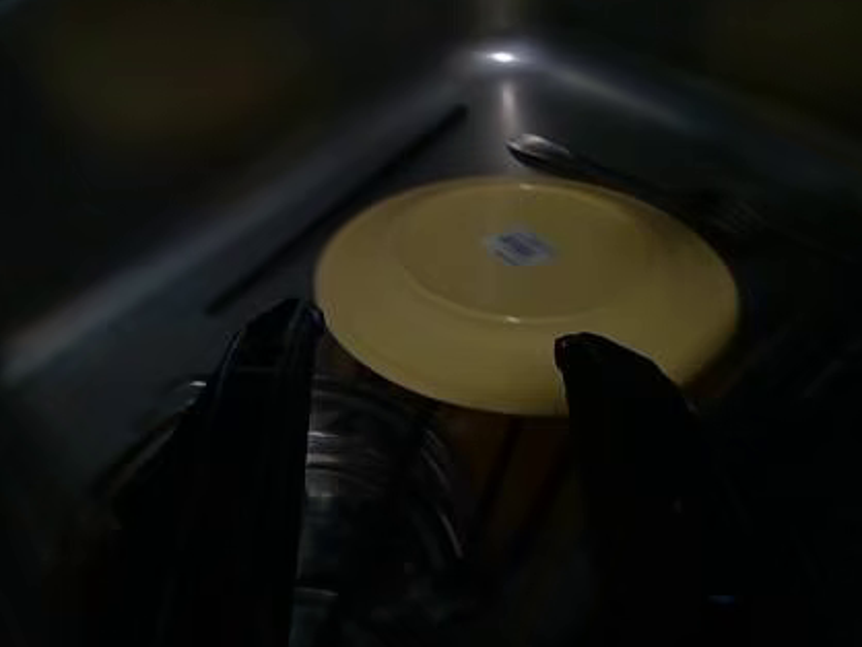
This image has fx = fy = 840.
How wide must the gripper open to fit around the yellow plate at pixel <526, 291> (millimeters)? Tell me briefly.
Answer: To fit around the yellow plate at pixel <526, 291>, the fingers should spread 202 mm.
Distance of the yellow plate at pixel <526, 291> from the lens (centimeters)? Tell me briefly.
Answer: The camera is separated from the yellow plate at pixel <526, 291> by 40.1 cm.
